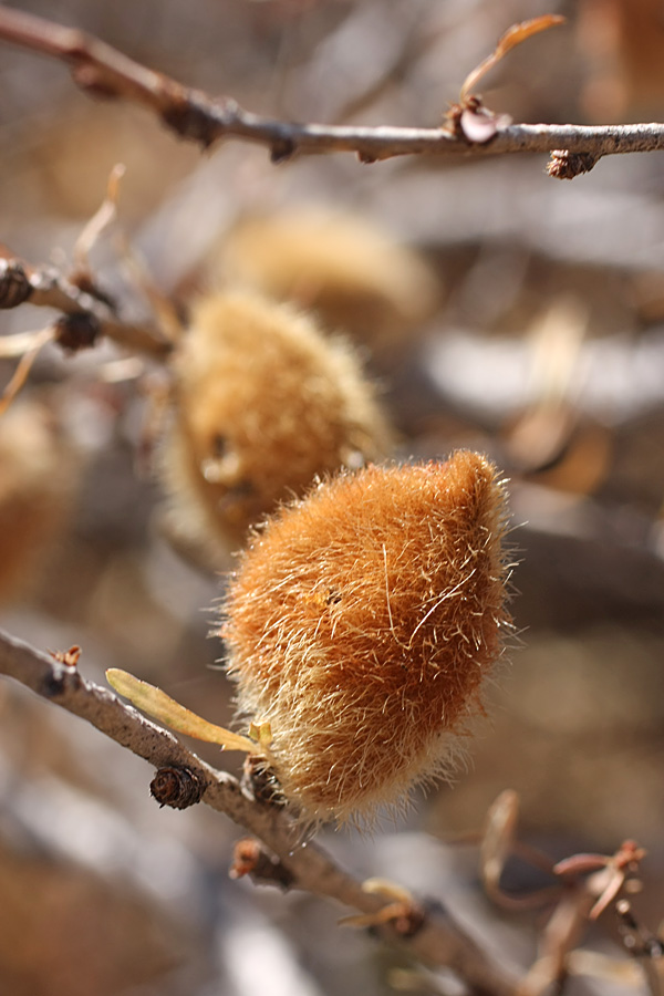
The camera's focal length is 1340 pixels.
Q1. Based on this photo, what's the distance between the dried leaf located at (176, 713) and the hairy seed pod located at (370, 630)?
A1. Roughly 0.8 cm

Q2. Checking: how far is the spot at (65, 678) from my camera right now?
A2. Roughly 4.9 cm

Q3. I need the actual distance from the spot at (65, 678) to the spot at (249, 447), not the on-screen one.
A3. Roughly 2.0 cm

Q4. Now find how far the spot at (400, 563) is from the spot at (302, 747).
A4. Roughly 0.8 cm

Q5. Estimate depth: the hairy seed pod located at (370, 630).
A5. Roughly 5.1 cm

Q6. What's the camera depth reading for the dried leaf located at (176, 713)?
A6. Roughly 5.2 cm

